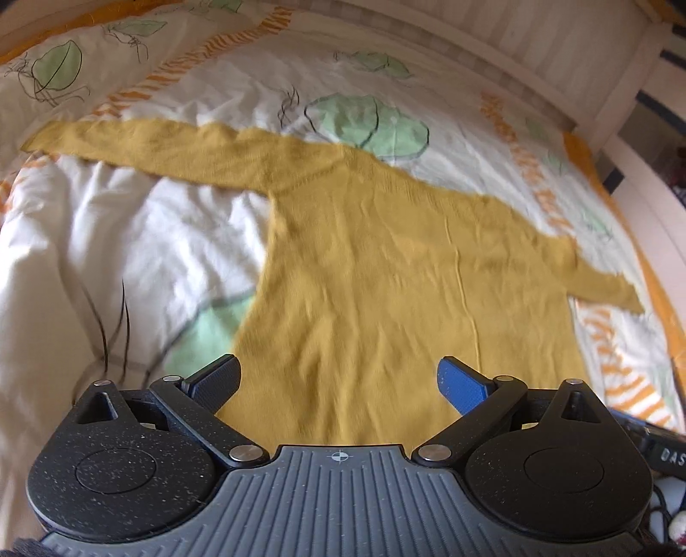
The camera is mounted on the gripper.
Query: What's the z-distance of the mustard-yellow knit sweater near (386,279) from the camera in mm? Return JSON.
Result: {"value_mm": 294}
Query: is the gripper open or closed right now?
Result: the gripper is open, with its two fingers spread apart.
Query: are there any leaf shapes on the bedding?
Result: yes, green ones
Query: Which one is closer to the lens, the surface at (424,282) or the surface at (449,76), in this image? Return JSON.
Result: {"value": "surface at (424,282)"}
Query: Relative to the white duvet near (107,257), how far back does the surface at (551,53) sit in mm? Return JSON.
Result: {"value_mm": 597}
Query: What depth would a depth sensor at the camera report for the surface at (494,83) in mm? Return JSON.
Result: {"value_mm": 979}
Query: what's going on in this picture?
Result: an open gripper is facing a mustard-yellow long-sleeved top laid out on a bed with white, green and orange patterned bedding.
